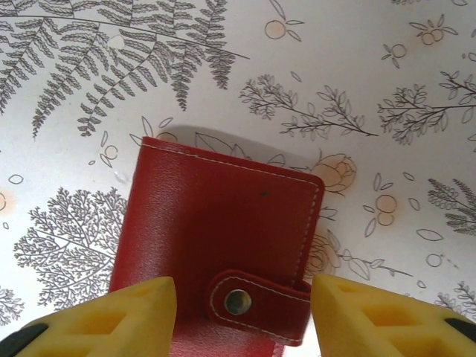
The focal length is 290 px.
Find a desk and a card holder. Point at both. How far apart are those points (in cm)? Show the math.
Desk: at (372, 111), depth ≈ 12.2 cm
Card holder: at (223, 216), depth ≈ 10.9 cm
Difference across the image ≈ 7.5 cm
Depth difference = 12.2 - 10.9 = 1.3 cm
Total distance = √(difference across the image² + depth difference²) = √(7.5² + 1.3²) = 7.6 cm
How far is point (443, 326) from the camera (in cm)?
6.0
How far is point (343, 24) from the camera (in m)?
0.120
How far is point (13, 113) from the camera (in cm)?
12.7
